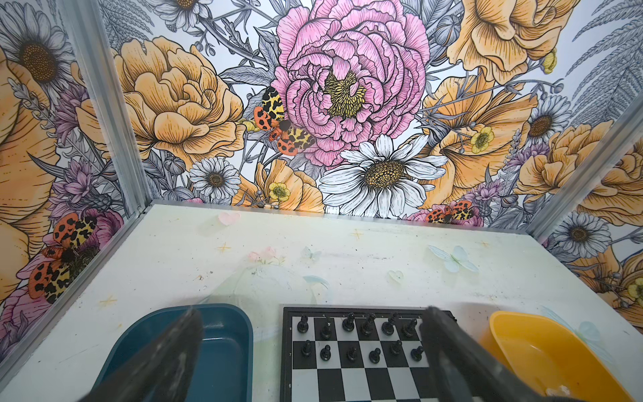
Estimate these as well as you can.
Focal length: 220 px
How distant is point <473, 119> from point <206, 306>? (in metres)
Roughly 0.67 metres in a straight line.
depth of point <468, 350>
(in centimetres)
Around 7 centimetres.
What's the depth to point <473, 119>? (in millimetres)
Approximately 550 millimetres.
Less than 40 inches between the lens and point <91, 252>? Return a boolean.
true
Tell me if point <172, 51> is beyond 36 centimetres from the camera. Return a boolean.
true
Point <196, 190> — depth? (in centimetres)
The depth is 62 centimetres.
